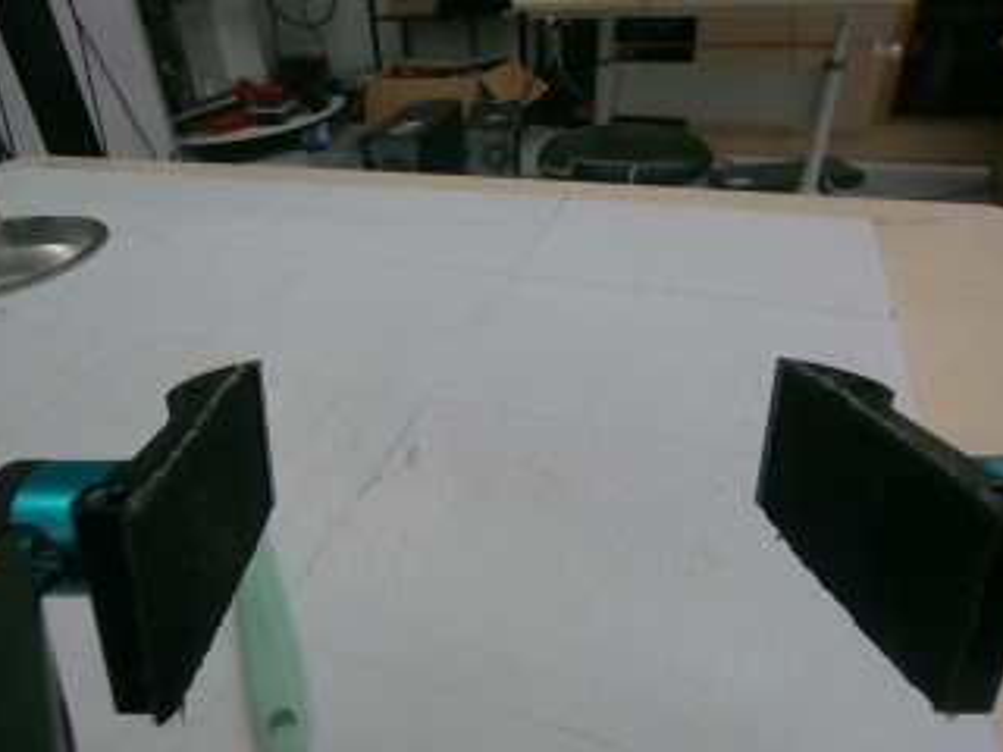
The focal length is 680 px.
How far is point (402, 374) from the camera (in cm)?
32.6
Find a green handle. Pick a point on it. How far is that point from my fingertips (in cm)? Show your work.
Where the fingertips would meet: at (499, 414), depth: about 11.2 cm
Green handle: at (271, 665), depth: about 20.1 cm
Forward = object depth - fingertip depth = 20.1 - 11.2 = 8.9 cm
Right of the fingertips: about -6.0 cm
Down from the fingertips: about 8.0 cm
Distance = sqrt(forward^2 + right^2 + down^2) = sqrt(8.9^2 + (-6.0)^2 + 8.0^2) = 13.4 cm
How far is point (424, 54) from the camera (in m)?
3.528
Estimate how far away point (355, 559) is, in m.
0.234
